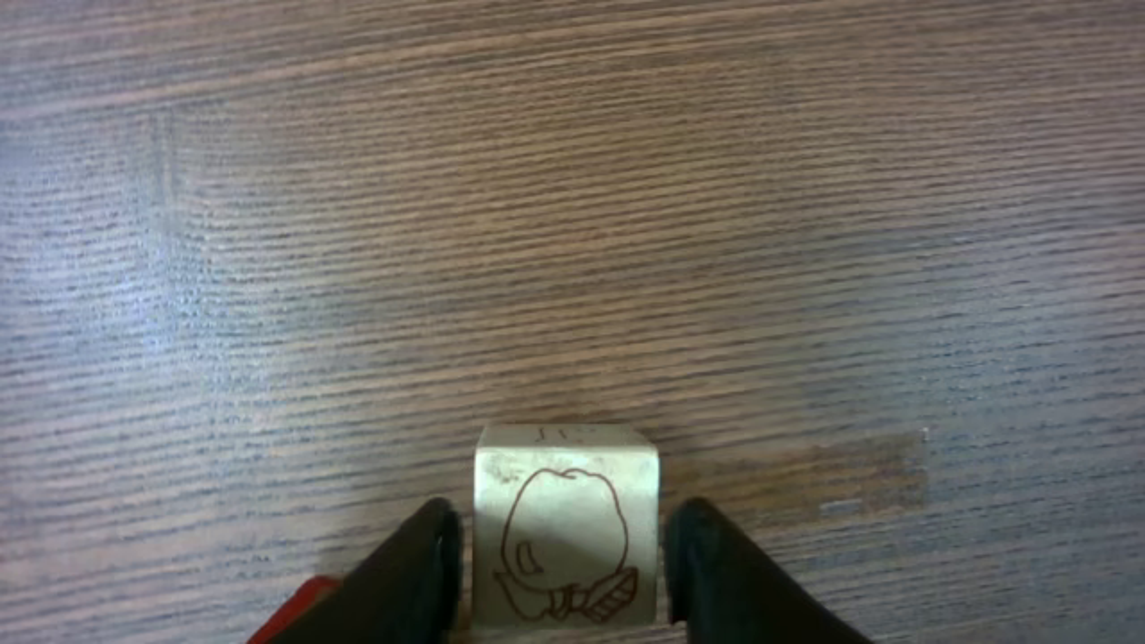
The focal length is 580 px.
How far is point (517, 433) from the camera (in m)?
0.10
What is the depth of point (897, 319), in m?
0.13
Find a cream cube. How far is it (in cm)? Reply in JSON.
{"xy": [566, 485], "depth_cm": 9.3}
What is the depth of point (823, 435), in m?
0.13
